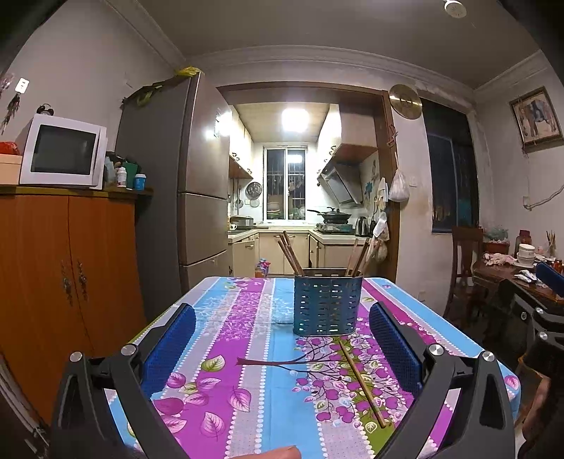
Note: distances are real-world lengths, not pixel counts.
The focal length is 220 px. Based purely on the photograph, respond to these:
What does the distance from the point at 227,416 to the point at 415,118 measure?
7.172 ft

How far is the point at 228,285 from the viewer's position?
78.2 cm

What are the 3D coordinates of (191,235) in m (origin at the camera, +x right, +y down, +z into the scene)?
(-0.435, -0.025, 1.000)

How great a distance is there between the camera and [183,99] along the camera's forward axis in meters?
0.89

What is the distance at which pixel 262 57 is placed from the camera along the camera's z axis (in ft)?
4.62

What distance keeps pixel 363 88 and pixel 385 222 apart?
1.17m

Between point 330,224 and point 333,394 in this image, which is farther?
point 330,224

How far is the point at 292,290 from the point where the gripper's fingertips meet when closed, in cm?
63.4

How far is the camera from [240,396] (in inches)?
10.33

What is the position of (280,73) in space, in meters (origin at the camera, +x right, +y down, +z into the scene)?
(-0.006, -1.417, 1.447)

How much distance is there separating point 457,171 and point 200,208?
7.533ft

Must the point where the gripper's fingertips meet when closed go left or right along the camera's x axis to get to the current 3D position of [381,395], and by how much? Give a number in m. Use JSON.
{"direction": "right", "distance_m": 0.155}

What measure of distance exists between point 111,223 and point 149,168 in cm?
38.8

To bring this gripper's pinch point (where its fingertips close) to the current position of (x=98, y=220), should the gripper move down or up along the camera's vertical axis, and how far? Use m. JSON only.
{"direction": "up", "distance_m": 0.113}

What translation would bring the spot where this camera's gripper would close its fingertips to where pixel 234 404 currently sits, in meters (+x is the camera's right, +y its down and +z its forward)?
(-0.066, 0.202, 0.112)

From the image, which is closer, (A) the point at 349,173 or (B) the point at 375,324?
(B) the point at 375,324

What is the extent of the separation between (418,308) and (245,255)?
1.76m

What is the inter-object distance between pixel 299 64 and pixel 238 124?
1.28m

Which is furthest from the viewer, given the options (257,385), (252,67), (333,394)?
(252,67)

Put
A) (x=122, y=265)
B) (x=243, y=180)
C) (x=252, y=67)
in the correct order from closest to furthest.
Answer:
(x=122, y=265) < (x=252, y=67) < (x=243, y=180)

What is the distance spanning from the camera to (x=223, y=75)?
1.47 metres

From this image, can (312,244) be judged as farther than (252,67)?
Yes

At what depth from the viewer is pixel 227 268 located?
4.842 feet

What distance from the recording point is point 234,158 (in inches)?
93.52

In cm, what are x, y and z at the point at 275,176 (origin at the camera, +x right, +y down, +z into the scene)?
(-10.7, -114.4, 379.7)

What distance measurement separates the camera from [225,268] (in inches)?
56.69

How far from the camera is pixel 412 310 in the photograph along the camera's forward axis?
1.722 ft
